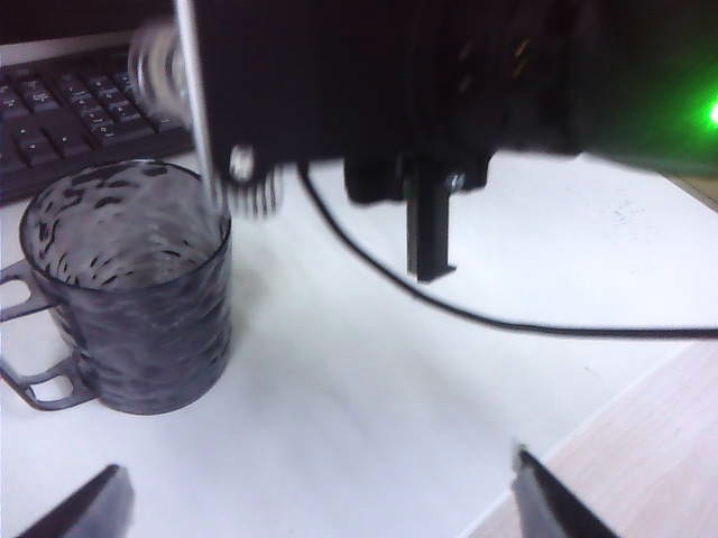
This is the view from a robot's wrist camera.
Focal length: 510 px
- How far would my fingertips travel in a straight line to get to the black keyboard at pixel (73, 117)?
(A) 34.7 centimetres
(B) 9.5 centimetres
(C) 18.1 centimetres
- (A) 34.7 centimetres
- How far must I translate sideways so my jaws align with the cup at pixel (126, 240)?
(A) right by 11.2 centimetres
(B) left by 11.2 centimetres
- (B) left by 11.2 centimetres
- The cup: how far in front of the fingers, along the direction the hand points?
(A) 10.7 centimetres
(B) 16.3 centimetres
- (B) 16.3 centimetres
